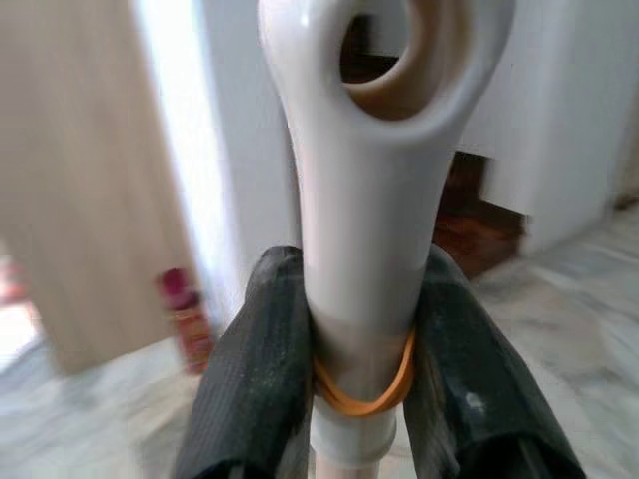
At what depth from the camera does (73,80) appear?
89.6 centimetres

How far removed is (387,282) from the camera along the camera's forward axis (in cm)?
6.3

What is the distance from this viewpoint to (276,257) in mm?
79

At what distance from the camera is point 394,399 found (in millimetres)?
72

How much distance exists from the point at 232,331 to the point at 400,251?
2.9 cm

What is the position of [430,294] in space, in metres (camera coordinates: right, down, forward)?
(0.018, 0.010, 0.069)

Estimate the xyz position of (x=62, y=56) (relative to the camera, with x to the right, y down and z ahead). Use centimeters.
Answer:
(-55.5, -38.8, 87.1)

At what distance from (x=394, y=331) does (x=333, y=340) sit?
0.01 m

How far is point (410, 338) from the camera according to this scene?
0.07 meters

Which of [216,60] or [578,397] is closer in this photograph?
[216,60]

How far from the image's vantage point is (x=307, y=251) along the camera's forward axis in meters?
0.07

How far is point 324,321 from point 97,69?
1.05 m

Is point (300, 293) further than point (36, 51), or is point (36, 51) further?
point (36, 51)

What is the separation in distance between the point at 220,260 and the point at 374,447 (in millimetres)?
878

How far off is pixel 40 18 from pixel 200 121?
0.41 meters

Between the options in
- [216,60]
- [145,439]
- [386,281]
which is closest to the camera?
[386,281]

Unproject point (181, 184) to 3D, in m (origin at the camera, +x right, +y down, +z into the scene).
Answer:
(-0.359, -0.137, 1.039)

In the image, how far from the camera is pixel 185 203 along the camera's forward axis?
1.06 m

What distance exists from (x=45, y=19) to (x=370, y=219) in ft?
3.49

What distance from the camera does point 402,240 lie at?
60 millimetres

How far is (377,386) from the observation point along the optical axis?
0.240 ft

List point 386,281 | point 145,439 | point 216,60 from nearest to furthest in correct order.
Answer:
1. point 386,281
2. point 216,60
3. point 145,439

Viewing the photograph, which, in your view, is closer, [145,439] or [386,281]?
[386,281]
